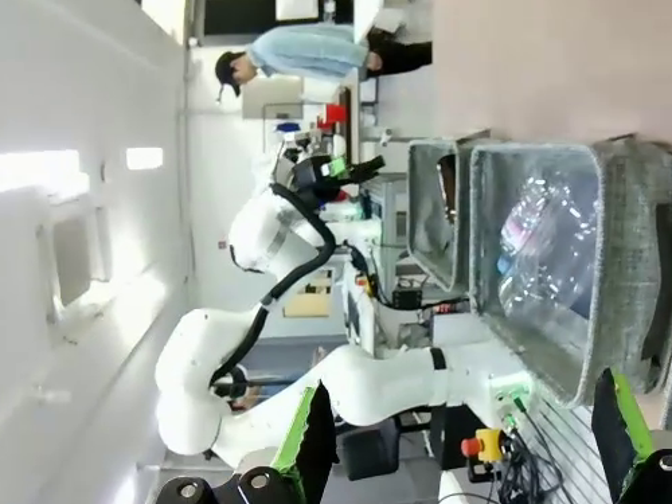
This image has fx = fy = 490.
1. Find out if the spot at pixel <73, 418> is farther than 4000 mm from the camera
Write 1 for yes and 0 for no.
0
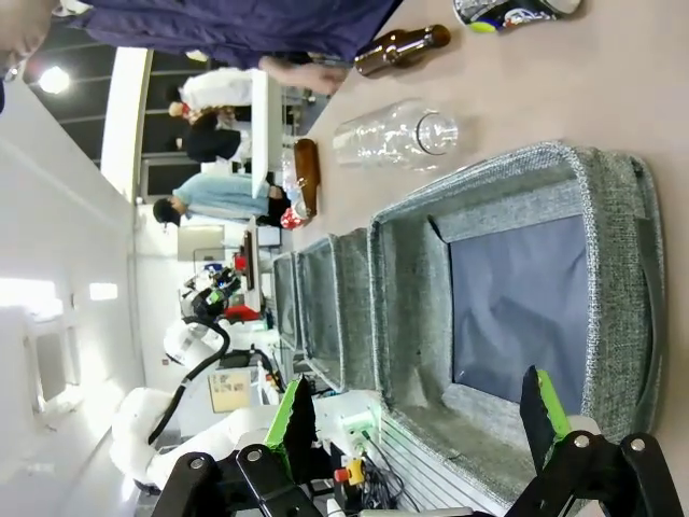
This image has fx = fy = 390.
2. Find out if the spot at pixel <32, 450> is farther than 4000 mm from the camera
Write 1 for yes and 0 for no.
0
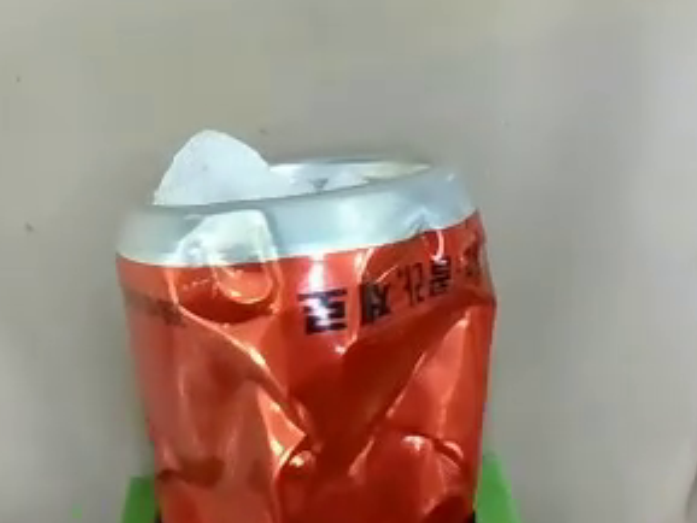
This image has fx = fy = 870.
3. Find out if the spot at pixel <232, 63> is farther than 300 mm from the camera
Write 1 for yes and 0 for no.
0
